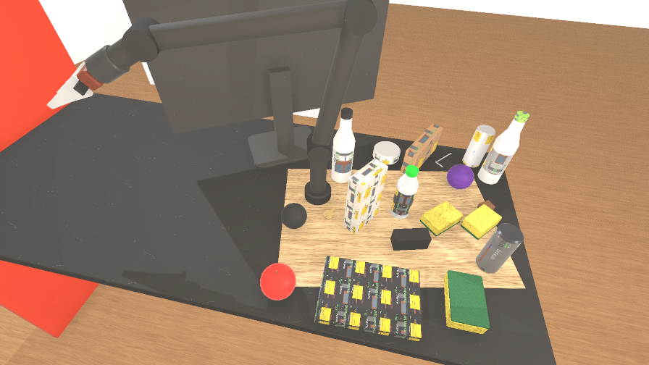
Input: Could you figure out which of the can at (479, 145) and the sponge at (465, 302) is farther away?
Output: the can
Input: Could you figure out which of the block at (410, 239) and the surface at (90, 132) is farther away?
Output: the surface at (90, 132)
Input: Could you figure out which of the book at (370, 298) and the surface at (302, 129) is farther away?
Output: the surface at (302, 129)
Input: Could you figure out which of the surface at (398, 170) and the surface at (306, 309) is farther away?
Output: the surface at (398, 170)
